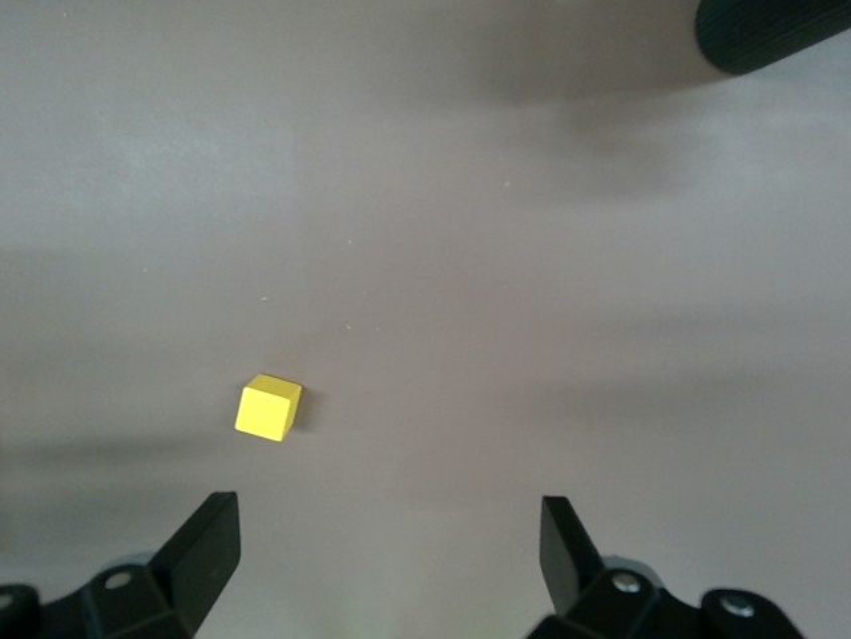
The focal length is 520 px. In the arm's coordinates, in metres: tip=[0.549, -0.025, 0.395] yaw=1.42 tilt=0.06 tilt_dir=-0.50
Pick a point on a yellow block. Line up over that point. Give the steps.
Yellow block: at (270, 398)
Going straight down, the gripper lands at: (422, 313)
Offset right in the picture ~ -0.156 m
Offset up in the picture ~ -0.080 m
Picture right, in the arm's axes = (cos(yaw), sin(yaw)) = (cos(1.42), sin(1.42)) = (0.150, 0.989)
Picture up, in the arm's axes = (-sin(yaw), cos(yaw)) = (-0.989, 0.150)
Move = offset right * picture right + offset up * picture up = -0.156 * (0.150, 0.989) + (-0.080) * (-0.989, 0.150) = (0.056, -0.166) m
Target = tip + move = (0.549, -0.025) + (0.056, -0.166) = (0.605, -0.191) m
Length of the move = sqrt(0.056**2 + (-0.166)**2) = 0.175 m
Lined up before moving (within 0.02 m)? 0.175 >= 0.02, so no
